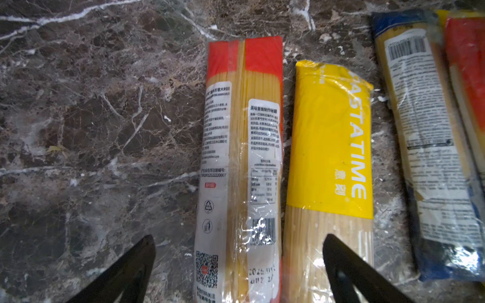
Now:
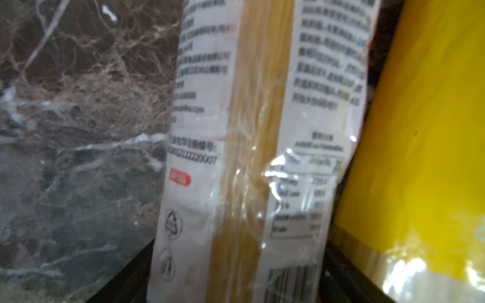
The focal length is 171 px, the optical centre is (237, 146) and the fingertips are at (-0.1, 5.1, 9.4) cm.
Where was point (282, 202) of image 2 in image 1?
[253, 188]
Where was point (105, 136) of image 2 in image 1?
[165, 177]
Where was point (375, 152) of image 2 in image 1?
[293, 166]
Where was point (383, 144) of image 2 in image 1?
[295, 162]
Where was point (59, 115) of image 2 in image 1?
[140, 169]
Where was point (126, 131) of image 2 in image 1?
[176, 173]
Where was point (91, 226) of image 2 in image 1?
[156, 230]
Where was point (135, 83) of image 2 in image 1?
[180, 148]
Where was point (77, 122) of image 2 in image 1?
[150, 171]
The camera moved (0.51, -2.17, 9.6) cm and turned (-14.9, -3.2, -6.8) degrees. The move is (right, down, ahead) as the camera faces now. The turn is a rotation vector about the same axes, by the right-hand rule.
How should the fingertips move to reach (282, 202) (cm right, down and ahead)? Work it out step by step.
Same point in image 1: (253, 188)
Lens distortion: small
Corrected for the turn = (253, 188) rotated by (14.9, 3.2, 6.8) degrees = (260, 145)
Disparity in y = 145 − 202 = -57 px
Pixels from centre = 145 − 146 = -1 px
Depth = (focal length × move down − pixels from centre × move ahead) / disparity = (171 × (-2.17) − (-1) × 9.6) / (-57) = (-371.07 − (-9.6)) / (-57) = -361.47 / (-57) = 6.3 cm
Right of the camera = (x − centre x) × depth / focal length = (282 − 237) × 6.3 / 171 = 1.7 cm
Down from the camera = (y − centre y) × depth / focal length = (202 − 146) × 6.3 / 171 = 2.1 cm
From the fingertips = (right, down, depth) − fingertips = (1.7, 2.1, 6.3) − (-0.1, 5.1, 9.4) = (1.8, -3.0, -3.1) cm
Is that point where the fingertips would close? no
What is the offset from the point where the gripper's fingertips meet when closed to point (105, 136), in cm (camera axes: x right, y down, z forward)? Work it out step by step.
Same point in image 1: (165, 177)
Lens distortion: small
Corrected for the turn = (165, 177) rotated by (14.9, 3.2, 6.8) degrees = (176, 124)
Disparity in x = 176 − 105 = 71 px
Pixels from centre = 176 − 237 = -61 px
Depth = (focal length × move right − pixels from centre × move ahead) / disparity = (171 × 0.51 − (-61) × 9.6) / 71 = (87.21 − (-585.6)) / 71 = 672.81 / 71 = 9.5 cm
Right of the camera = (x − centre x) × depth / focal length = (105 − 237) × 9.5 / 171 = -7.3 cm
Down from the camera = (y − centre y) × depth / focal length = (136 − 146) × 9.5 / 171 = -0.6 cm
From the fingertips = (right, down, depth) − fingertips = (-7.3, -0.6, 9.5) − (-0.1, 5.1, 9.4) = (-7.2, -5.7, 0.1) cm
Is that point where the fingertips would close? no
